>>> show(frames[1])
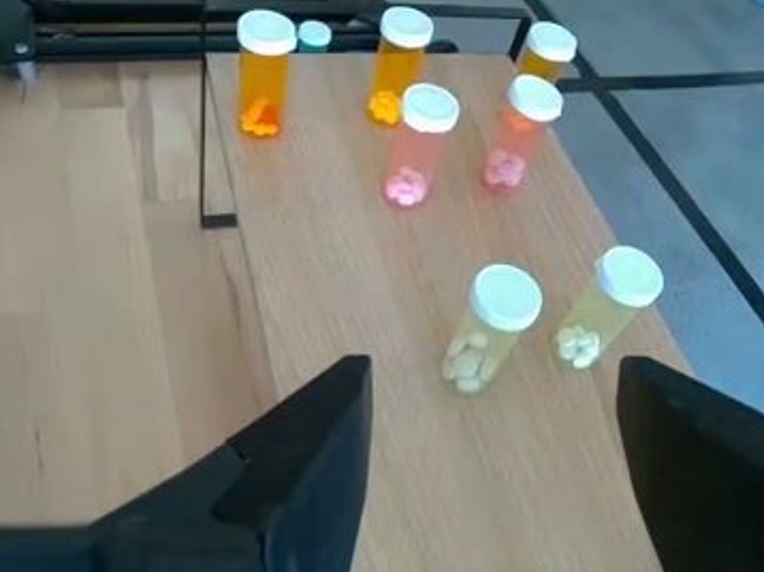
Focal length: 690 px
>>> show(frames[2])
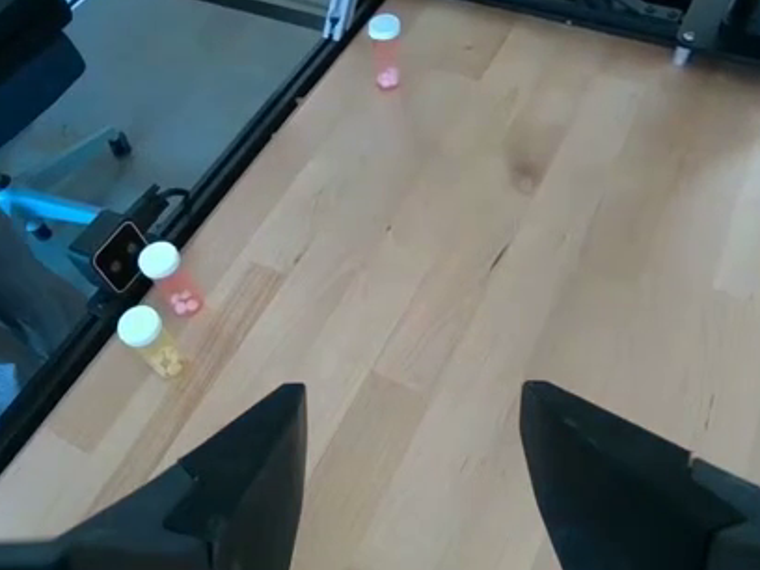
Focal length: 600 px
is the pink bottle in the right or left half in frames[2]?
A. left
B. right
A
